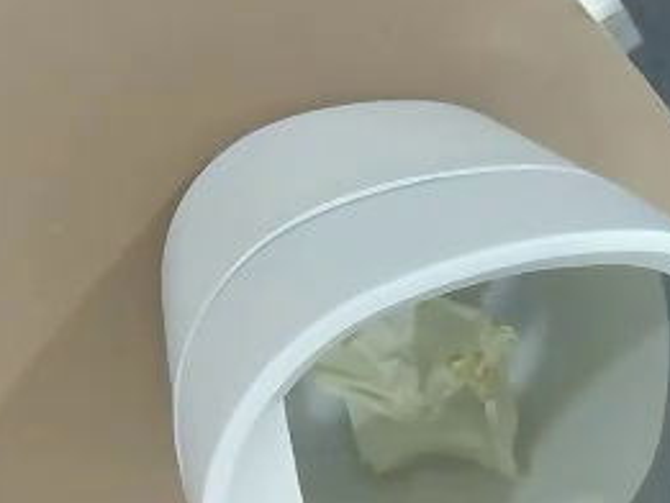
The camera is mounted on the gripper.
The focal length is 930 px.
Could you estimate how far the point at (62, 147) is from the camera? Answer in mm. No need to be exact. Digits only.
267
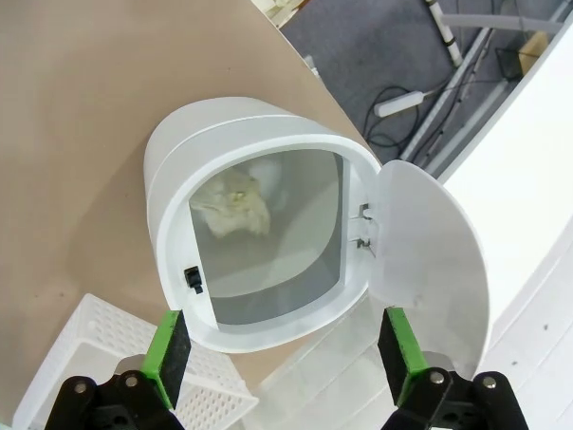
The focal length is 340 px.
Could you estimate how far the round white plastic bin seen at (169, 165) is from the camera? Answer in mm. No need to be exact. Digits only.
161
